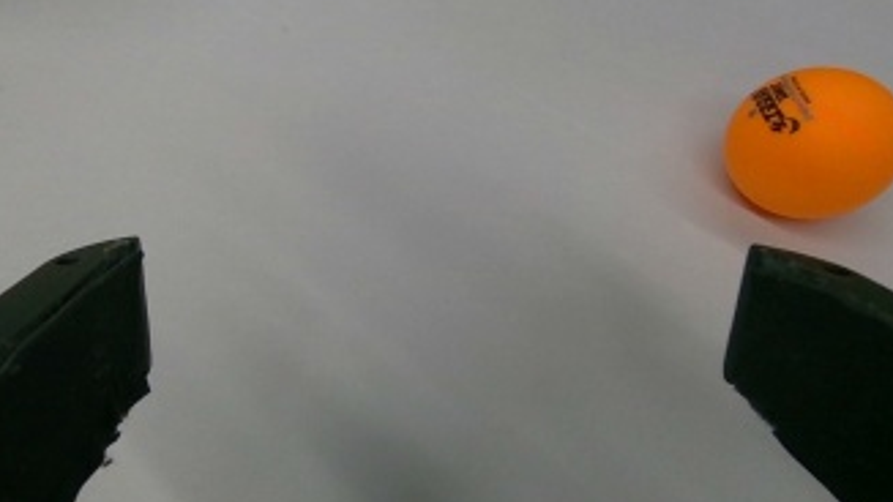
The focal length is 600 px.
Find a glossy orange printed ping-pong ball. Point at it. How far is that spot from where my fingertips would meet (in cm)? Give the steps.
Where the fingertips would meet: at (422, 247), depth ≈ 11.2 cm
Glossy orange printed ping-pong ball: at (817, 145), depth ≈ 14.3 cm
Ahead = object depth - fingertip depth = 14.3 - 11.2 = 3.1 cm
Right of the fingertips ≈ 9.8 cm
Down from the fingertips ≈ -2.3 cm
Distance = √(ahead² + right² + down²) = √(3.1² + 9.8² + (-2.3)²) = 10.5 cm
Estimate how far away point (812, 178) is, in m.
0.146
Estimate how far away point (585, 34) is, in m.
0.213
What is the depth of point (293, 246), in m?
0.170
